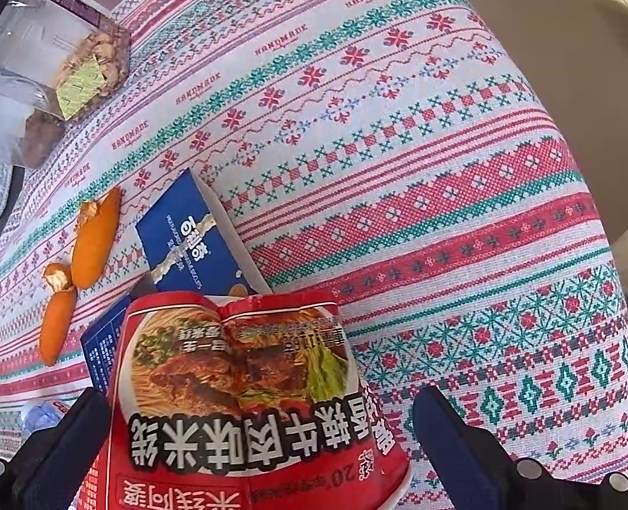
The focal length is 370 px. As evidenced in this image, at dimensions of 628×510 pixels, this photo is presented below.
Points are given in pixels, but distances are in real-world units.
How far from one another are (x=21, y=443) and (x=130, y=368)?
344 mm

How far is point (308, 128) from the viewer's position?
20.1 centimetres

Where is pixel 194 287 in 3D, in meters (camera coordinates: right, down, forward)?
(-0.062, 0.017, 0.188)

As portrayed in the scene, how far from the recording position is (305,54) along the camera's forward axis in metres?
0.213

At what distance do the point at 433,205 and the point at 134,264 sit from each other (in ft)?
0.641

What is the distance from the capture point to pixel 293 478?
0.302ft

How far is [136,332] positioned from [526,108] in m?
0.199

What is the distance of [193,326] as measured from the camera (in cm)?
11.3

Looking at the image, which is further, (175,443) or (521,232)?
(521,232)

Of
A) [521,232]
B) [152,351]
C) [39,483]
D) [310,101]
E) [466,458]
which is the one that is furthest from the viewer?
[310,101]

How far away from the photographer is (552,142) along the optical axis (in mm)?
148

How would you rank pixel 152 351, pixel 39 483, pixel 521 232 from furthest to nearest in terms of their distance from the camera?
pixel 521 232
pixel 152 351
pixel 39 483

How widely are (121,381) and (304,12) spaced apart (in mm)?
249

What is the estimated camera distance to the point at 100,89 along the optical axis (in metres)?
0.281

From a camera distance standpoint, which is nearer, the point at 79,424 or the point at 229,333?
the point at 79,424

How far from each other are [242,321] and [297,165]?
11.0 centimetres

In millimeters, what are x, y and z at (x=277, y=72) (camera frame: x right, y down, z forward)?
(-20, -117, 219)

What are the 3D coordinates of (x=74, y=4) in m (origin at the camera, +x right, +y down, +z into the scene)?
(-0.207, -0.242, 0.233)

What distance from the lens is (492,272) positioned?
15.0 centimetres

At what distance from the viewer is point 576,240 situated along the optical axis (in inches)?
5.36

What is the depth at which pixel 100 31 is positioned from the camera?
26.7cm

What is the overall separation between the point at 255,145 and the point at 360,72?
7.6cm
